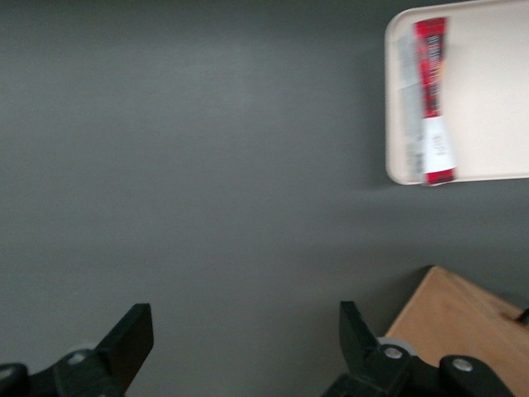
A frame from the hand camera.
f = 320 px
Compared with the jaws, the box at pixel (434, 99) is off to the right.
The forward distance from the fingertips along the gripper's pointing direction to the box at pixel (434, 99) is 271 millimetres.
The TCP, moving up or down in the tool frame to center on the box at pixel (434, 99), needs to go 142 millimetres up.
